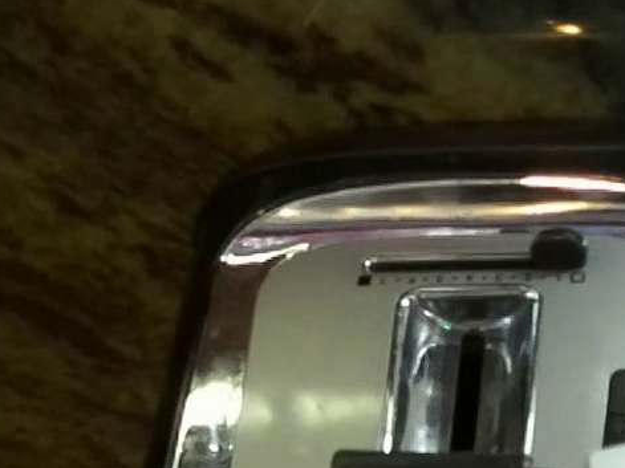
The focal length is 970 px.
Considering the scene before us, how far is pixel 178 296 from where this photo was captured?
349 millimetres

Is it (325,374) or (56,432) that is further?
(56,432)

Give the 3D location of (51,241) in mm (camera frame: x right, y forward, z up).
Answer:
(-83, 342, -4)

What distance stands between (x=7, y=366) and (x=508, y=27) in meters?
0.242

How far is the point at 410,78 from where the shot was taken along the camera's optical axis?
269 millimetres

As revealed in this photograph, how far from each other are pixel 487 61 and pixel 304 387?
4.02 inches

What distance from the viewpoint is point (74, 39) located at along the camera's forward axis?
0.935 feet

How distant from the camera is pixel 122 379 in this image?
0.387m

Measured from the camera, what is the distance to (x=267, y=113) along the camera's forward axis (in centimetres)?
28.8

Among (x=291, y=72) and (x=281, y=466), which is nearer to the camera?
(x=281, y=466)

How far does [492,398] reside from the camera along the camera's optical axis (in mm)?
209

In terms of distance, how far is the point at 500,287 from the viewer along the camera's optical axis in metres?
0.227

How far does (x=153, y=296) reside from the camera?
351 mm

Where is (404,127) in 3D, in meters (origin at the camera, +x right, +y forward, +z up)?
(0.026, 0.272, 0.029)

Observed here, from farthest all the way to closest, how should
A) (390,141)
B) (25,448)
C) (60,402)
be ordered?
1. (25,448)
2. (60,402)
3. (390,141)
